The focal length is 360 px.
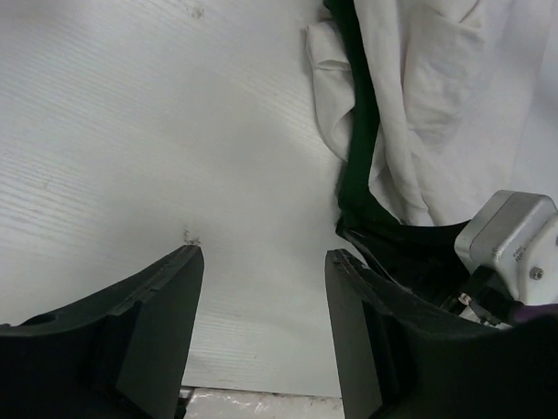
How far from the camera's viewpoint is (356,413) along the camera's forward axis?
96 mm

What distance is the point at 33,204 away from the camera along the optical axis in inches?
9.08

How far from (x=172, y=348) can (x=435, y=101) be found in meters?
0.248

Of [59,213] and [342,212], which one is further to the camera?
[342,212]

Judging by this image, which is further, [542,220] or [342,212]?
[342,212]

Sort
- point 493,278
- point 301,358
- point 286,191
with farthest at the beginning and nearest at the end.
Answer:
point 301,358 > point 286,191 > point 493,278

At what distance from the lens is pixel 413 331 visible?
63 millimetres

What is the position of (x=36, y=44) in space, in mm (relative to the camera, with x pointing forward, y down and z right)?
(204, -95, -140)

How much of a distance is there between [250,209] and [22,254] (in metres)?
0.164

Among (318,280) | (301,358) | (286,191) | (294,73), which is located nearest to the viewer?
(294,73)

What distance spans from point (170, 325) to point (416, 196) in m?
0.267

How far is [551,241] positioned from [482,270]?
0.030 m

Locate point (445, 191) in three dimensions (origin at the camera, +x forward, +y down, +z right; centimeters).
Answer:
(37.5, -1.9, 17.5)

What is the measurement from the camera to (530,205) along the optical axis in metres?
0.164

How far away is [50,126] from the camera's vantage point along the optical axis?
220 millimetres

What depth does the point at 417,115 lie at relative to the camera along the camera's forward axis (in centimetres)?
27.4

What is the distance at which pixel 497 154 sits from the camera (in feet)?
1.210

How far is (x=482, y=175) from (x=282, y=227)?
8.77 inches

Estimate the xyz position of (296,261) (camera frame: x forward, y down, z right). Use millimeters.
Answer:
(332, 48, 16)

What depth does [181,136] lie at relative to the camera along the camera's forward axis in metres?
0.254

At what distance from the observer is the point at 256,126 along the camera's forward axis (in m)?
0.273

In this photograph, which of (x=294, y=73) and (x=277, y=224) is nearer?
(x=294, y=73)
